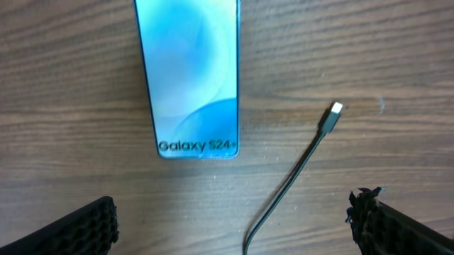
Q1. fingers to the phone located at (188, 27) how far
I need it in centimetres.
A1. 13.4cm

